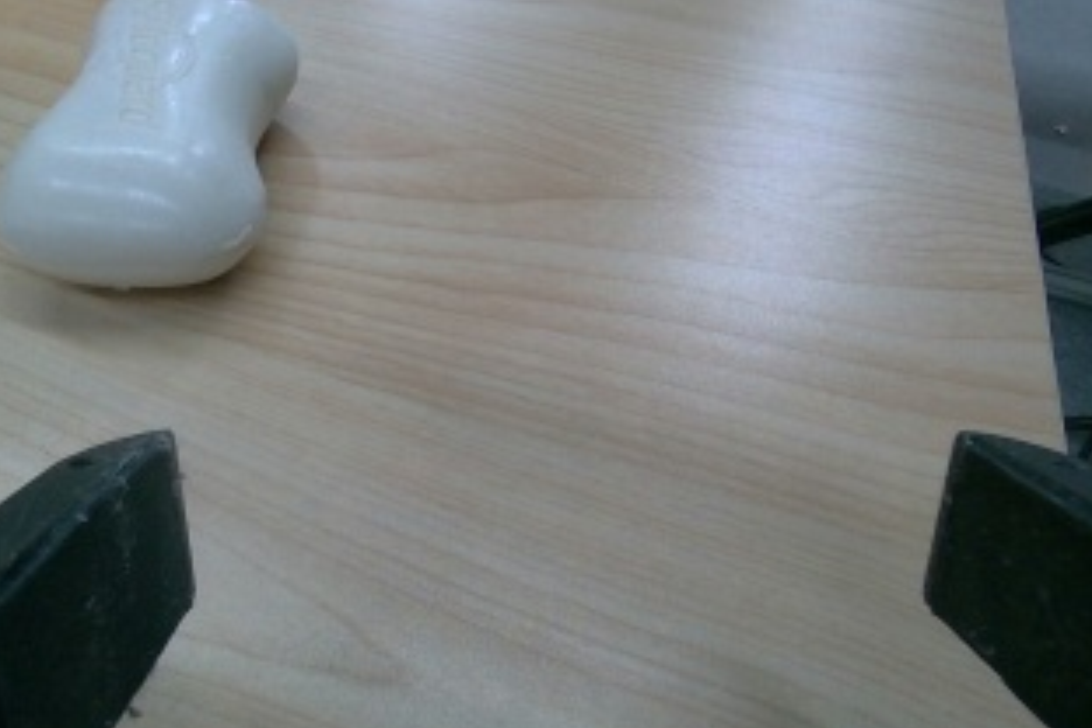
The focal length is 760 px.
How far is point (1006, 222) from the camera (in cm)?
18.7
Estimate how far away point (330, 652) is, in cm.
11.3
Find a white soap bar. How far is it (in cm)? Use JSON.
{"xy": [127, 204], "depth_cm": 13.8}
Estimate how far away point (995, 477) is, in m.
0.078
